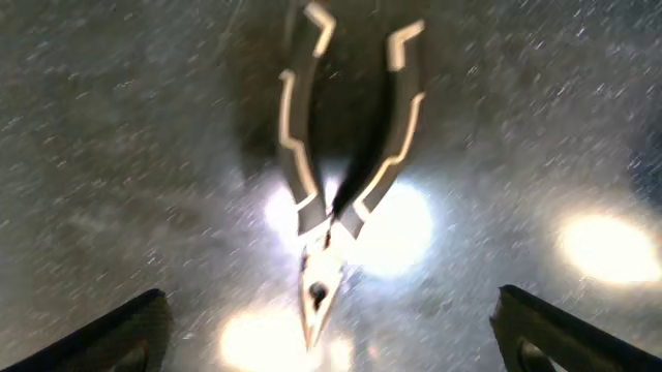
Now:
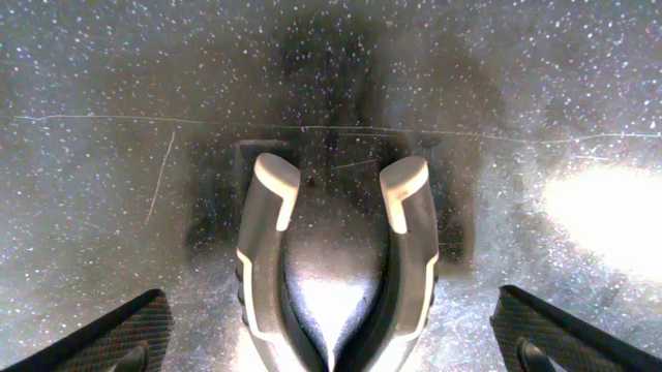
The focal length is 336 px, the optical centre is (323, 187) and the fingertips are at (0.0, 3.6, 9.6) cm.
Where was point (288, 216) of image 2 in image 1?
[323, 45]
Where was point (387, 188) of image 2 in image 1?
[393, 33]
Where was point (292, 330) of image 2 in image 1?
[311, 147]
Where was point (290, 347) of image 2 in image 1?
[308, 158]
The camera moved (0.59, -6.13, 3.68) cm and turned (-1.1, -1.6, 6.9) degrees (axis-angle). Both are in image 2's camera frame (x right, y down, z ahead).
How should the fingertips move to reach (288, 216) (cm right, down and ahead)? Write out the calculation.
Match in image 1: (323, 45)
Lens distortion: small
Corrected for the turn = (323, 45) rotated by (1.1, 1.6, -6.9) degrees = (315, 38)
Disparity in y = 38 − 216 = -178 px
Pixels from centre = 38 − 187 = -149 px
Depth = (focal length × move down − pixels from centre × move ahead) ÷ disparity = (336 × (-6.13) − (-149) × 3.68) ÷ (-178) = (-2059.68 − (-548.32)) ÷ (-178) = -1511.36 ÷ (-178) = 8.5 cm
Right of the camera = (x − centre x) × depth ÷ focal length = (288 − 323) × 8.5 ÷ 336 = -0.9 cm
Down from the camera = (y − centre y) × depth ÷ focal length = (216 − 187) × 8.5 ÷ 336 = 0.7 cm
Offset = (right, down, depth) − fingertips = (-0.9, 0.7, 8.5) − (0.0, 3.6, 9.6) = (-0.9, -2.9, -1.1) cm
Would the fingertips close on that exact spot? no
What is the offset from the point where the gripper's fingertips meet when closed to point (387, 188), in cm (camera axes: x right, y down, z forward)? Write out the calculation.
Match in image 1: (393, 33)
Lens distortion: small
Corrected for the turn = (393, 33) rotated by (1.1, 1.6, -6.9) degrees = (384, 16)
Disparity in y = 16 − 188 = -172 px
Pixels from centre = 16 − 187 = -171 px
Depth = (focal length × move down − pixels from centre × move ahead) ÷ disparity = (336 × (-6.13) − (-171) × 3.68) ÷ (-172) = (-2059.68 − (-629.28)) ÷ (-172) = -1430.4 ÷ (-172) = 8.3 cm
Right of the camera = (x − centre x) × depth ÷ focal length = (387 − 323) × 8.3 ÷ 336 = 1.6 cm
Down from the camera = (y − centre y) × depth ÷ focal length = (188 − 187) × 8.3 ÷ 336 = 0.0 cm
Offset = (right, down, depth) − fingertips = (1.6, 0.0, 8.3) − (0.0, 3.6, 9.6) = (1.6, -3.6, -1.3) cm
Would the fingertips close on that exact spot? no
